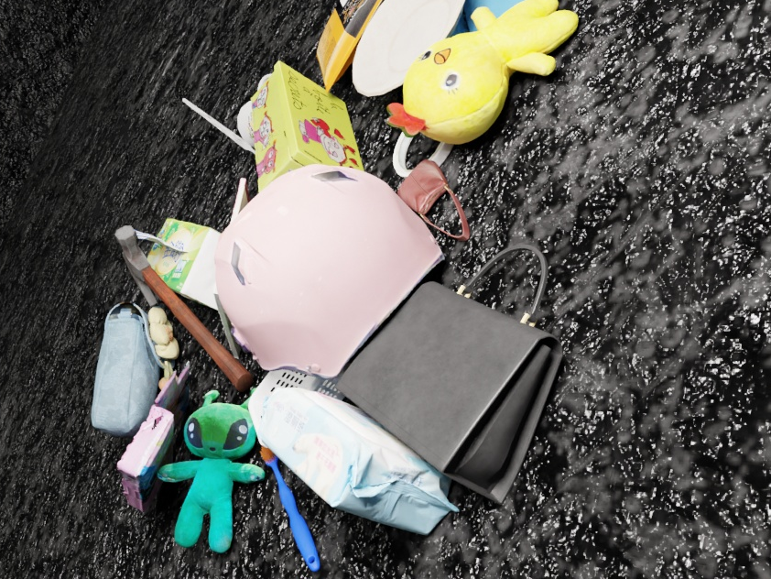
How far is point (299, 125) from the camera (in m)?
1.036
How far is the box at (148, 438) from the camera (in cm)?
103.4
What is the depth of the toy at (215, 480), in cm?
97.0
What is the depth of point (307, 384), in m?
0.877
